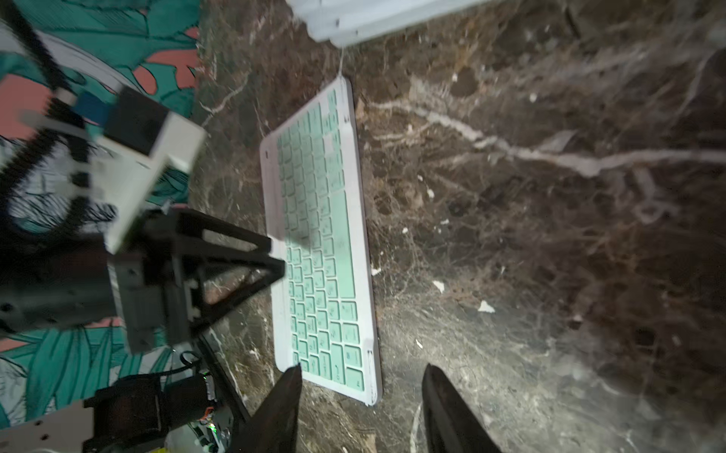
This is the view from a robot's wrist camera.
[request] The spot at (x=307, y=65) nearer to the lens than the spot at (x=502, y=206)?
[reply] no
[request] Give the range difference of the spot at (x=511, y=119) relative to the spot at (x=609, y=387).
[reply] 0.025 metres
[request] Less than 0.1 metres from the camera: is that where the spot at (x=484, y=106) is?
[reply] no
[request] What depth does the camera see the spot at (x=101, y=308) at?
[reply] 0.155 metres
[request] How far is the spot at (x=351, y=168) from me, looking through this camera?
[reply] 0.207 metres
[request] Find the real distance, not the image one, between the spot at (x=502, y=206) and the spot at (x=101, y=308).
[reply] 0.240 metres
